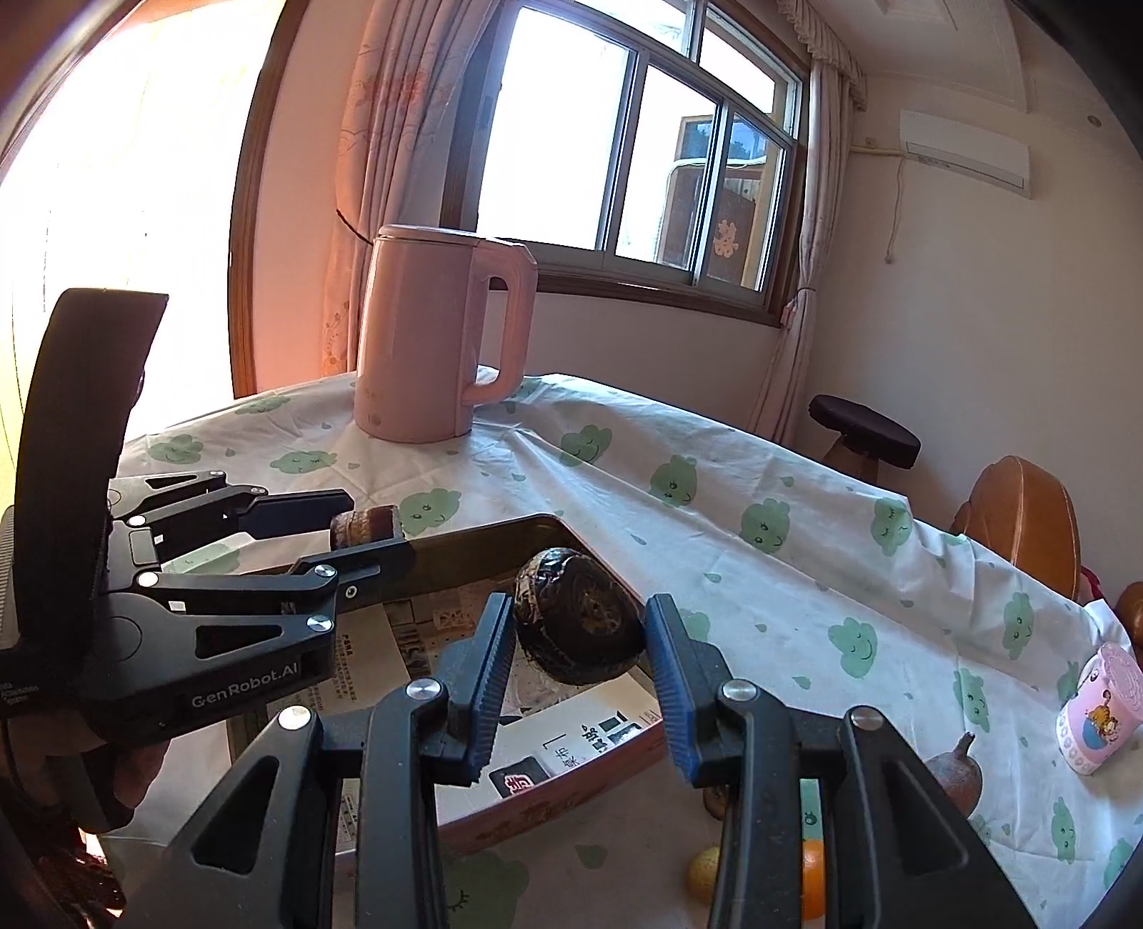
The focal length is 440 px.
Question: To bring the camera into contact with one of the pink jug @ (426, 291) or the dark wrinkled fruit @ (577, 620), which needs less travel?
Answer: the dark wrinkled fruit

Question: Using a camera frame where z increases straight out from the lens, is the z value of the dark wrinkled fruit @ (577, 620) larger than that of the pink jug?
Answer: no

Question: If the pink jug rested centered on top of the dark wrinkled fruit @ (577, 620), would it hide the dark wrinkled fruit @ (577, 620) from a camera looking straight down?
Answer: yes

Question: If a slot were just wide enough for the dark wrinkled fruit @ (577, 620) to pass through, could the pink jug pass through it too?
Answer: no

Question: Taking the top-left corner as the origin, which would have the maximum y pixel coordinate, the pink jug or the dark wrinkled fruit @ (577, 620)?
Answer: the dark wrinkled fruit

